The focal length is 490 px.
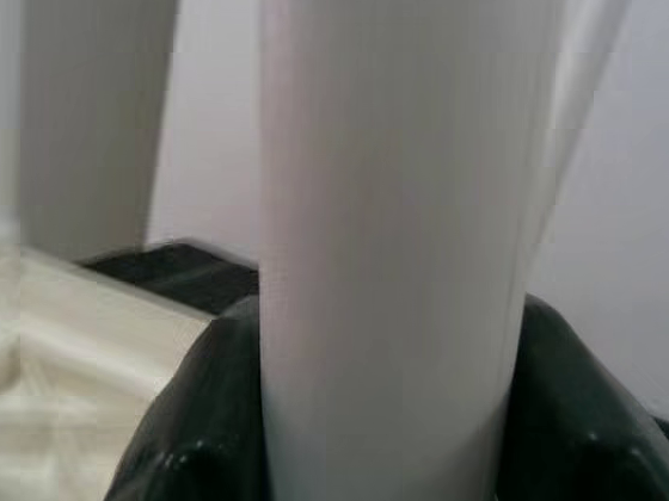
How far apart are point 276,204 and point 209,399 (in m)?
0.026

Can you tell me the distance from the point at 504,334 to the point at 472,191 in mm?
19

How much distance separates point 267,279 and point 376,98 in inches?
1.03

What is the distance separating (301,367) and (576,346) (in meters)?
0.037

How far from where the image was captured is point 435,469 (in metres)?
0.062

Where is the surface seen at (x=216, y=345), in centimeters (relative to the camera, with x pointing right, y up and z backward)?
(-1.7, -1.3, -6.8)

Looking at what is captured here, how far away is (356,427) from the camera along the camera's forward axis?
0.060m

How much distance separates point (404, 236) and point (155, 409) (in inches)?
1.50

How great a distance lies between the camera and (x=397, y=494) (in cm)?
6.2

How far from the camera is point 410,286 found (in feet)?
0.185

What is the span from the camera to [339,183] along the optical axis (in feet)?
0.185

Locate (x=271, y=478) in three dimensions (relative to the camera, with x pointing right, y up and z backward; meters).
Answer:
(-0.009, -0.032, -0.067)

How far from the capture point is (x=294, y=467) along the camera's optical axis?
0.211 ft

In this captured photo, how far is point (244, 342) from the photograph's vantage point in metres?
0.069

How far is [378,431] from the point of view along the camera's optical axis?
0.060 meters

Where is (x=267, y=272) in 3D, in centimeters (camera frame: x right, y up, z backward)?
(-0.9, -0.3, -6.3)

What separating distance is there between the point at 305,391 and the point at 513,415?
0.028 metres

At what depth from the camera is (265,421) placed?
66mm
